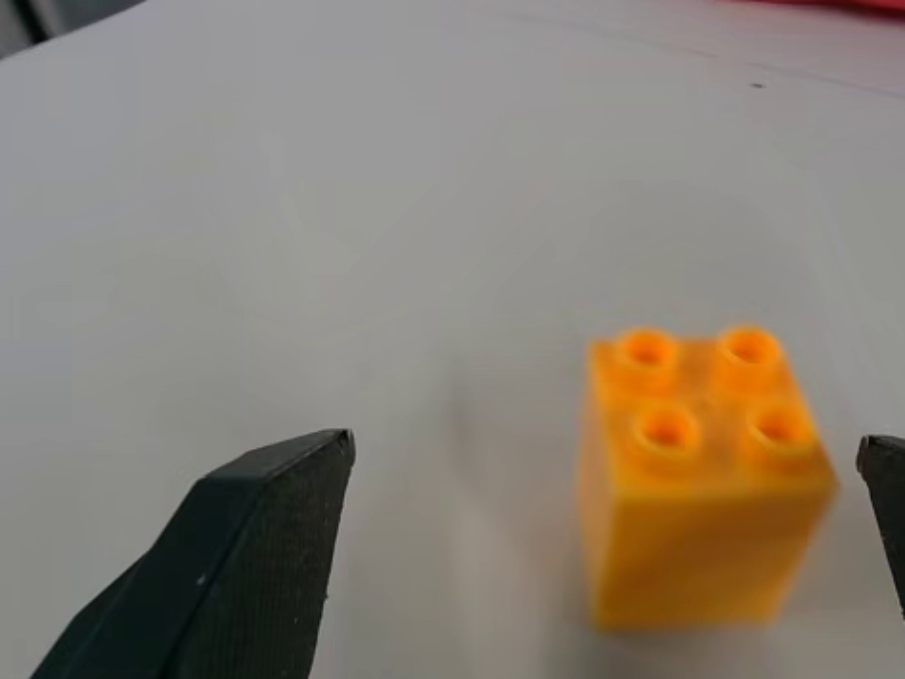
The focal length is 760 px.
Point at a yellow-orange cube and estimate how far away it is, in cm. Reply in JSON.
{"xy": [699, 477], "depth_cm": 9.8}
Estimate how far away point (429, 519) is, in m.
0.128
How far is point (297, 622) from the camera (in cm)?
8.0
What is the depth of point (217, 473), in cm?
7.7
